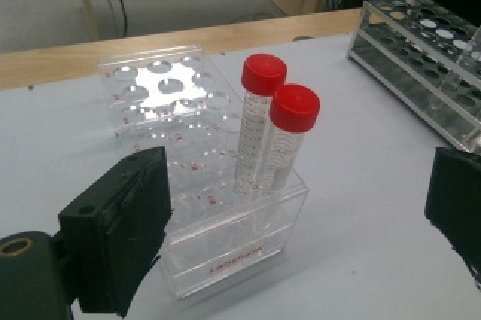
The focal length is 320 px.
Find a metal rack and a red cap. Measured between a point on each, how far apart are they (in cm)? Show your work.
Metal rack: at (410, 39), depth: about 33.5 cm
Red cap: at (264, 76), depth: about 14.7 cm
Gap in the image plane: about 17.5 cm
Depth gap = 33.5 - 14.7 = 18.8 cm
Distance = sqrt(gap in the image plane^2 + depth gap^2) = sqrt(17.5^2 + 18.8^2) = 25.7 cm
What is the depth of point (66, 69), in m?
0.359
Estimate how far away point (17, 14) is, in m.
1.646
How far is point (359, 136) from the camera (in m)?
0.323
